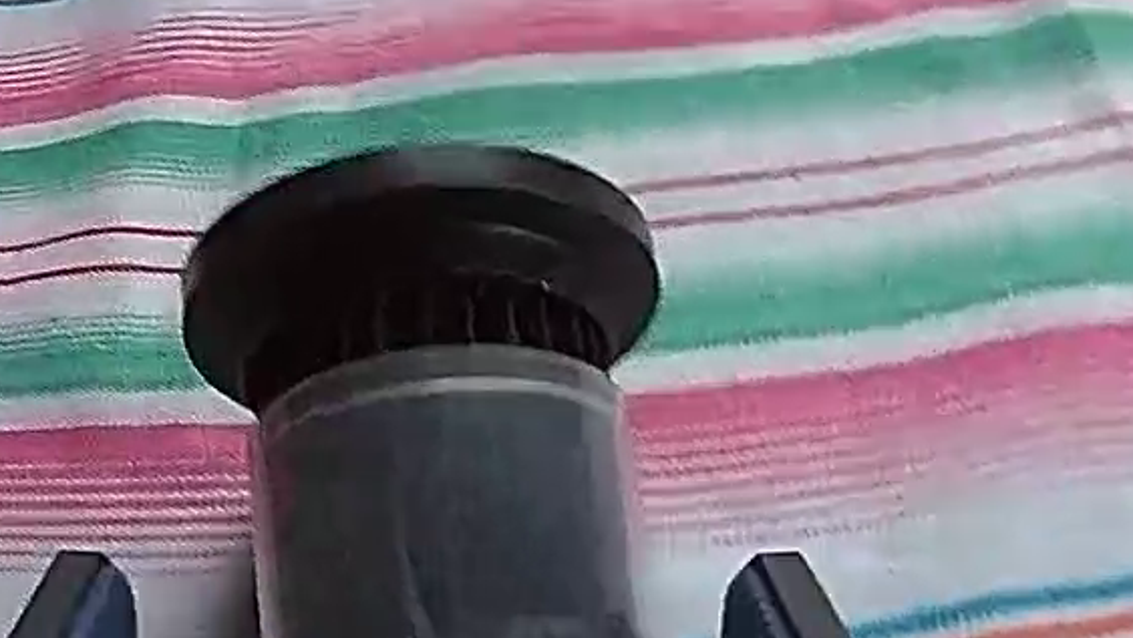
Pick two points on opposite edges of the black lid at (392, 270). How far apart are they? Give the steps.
Actual size ≈ 5.2 cm
Edges: (185, 294), (649, 242)
Size in the image = √((649 − 185)² + (294 − 242)²) = 467 px
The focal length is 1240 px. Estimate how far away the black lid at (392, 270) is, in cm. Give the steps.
Distance from the camera = focal length × actual size ÷ size in the image = 1240 × 5.2 ÷ 467 = 13.8 cm
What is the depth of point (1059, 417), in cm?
15.5
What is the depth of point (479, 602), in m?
0.11
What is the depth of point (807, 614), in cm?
10.4
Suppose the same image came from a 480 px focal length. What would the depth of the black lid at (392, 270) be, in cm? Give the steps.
Distance from the camera = focal length × actual size ÷ size in the image = 480 × 5.2 ÷ 467 = 5.3 cm
